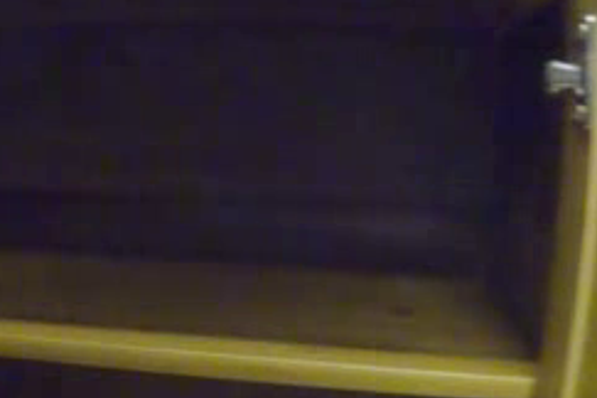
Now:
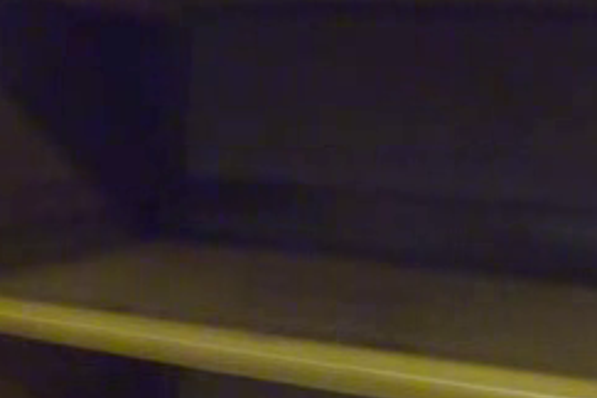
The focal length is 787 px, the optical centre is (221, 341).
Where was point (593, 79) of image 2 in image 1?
[286, 83]
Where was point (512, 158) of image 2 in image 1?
[213, 157]
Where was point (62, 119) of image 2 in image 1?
out of view
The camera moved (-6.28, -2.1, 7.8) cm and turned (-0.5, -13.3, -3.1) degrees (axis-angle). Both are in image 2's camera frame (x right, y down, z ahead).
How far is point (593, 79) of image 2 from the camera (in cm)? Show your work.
Same point in image 1: (286, 83)
Lens distortion: too large to triangulate
Depth by eye: about 48.2 cm
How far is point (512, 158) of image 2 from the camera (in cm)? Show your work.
Same point in image 1: (213, 157)
Lens distortion: too large to triangulate
Depth by eye: about 52.3 cm
